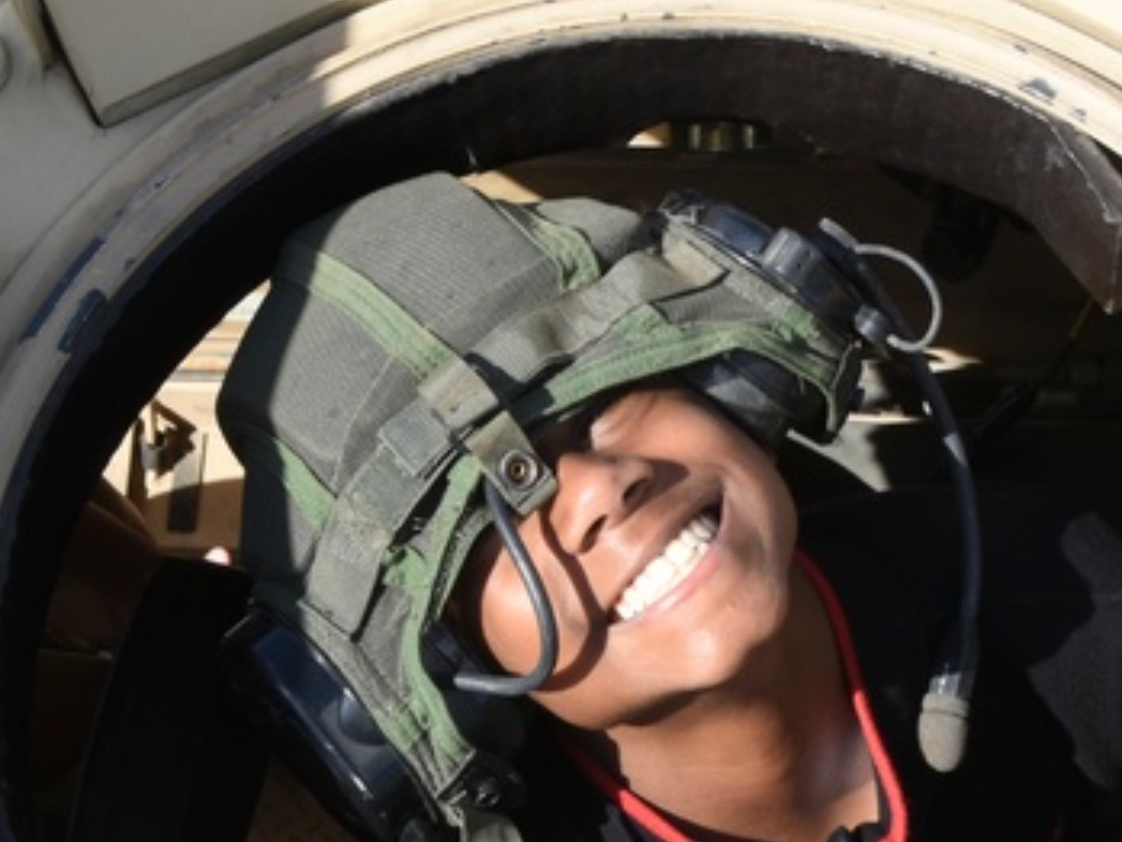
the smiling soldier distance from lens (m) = 1.58
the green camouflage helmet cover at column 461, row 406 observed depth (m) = 1.47
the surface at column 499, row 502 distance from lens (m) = 1.48
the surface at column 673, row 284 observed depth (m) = 1.54
